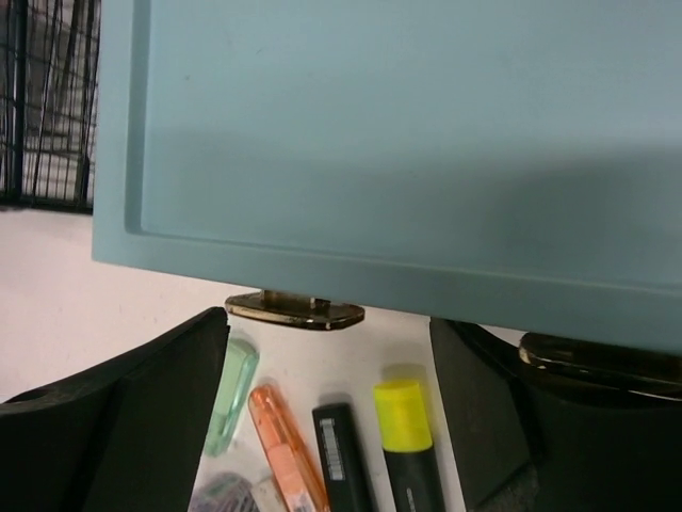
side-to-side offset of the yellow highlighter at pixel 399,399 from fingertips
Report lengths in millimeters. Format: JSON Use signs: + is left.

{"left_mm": -33}

